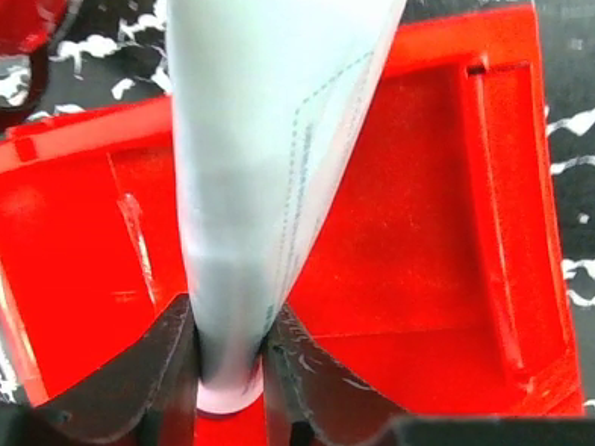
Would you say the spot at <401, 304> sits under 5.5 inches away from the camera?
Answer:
No.
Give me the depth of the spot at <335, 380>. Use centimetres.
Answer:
9.2 centimetres.
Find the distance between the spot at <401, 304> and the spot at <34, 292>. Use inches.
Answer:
5.4 inches.
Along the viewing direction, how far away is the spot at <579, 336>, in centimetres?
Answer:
22.4 centimetres.
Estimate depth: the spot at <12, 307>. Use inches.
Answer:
7.5 inches.
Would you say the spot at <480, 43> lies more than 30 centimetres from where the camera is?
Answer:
No.
